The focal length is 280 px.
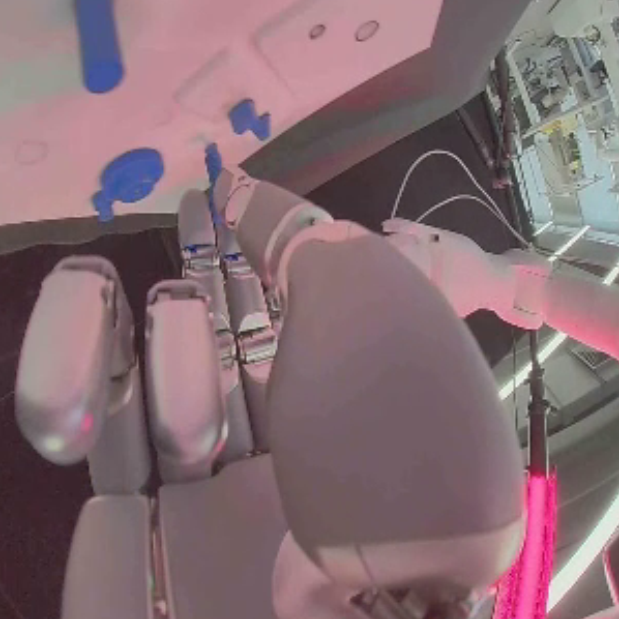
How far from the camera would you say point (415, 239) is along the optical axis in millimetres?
378

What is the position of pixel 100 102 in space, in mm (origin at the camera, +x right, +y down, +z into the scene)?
(-135, -105, 130)

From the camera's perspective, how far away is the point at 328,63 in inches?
8.45

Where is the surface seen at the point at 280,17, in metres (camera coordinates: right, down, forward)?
(-0.018, -0.152, 0.143)

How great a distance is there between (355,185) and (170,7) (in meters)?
0.626

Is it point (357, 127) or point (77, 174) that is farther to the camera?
point (357, 127)

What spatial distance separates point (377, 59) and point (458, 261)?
0.847 ft

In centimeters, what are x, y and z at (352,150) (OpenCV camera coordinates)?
(9.5, -27.2, 55.7)

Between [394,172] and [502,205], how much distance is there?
32.3 cm

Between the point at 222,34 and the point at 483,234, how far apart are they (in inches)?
29.68

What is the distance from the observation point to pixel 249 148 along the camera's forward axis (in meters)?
0.314

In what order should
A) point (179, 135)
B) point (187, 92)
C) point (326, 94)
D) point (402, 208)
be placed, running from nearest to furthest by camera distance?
point (187, 92)
point (179, 135)
point (326, 94)
point (402, 208)

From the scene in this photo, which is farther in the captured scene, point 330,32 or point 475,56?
point 475,56

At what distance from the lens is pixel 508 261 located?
413 millimetres

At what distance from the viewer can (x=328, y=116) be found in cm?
34.3

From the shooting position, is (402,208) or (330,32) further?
(402,208)

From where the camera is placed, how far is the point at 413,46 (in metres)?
0.243

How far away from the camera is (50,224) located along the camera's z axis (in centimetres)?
20.8

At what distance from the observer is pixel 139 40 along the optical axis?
10.9 cm

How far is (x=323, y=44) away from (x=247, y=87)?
70 millimetres

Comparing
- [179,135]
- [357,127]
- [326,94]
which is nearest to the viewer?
[179,135]

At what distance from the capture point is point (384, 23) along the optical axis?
18.8cm

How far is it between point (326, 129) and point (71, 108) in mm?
338
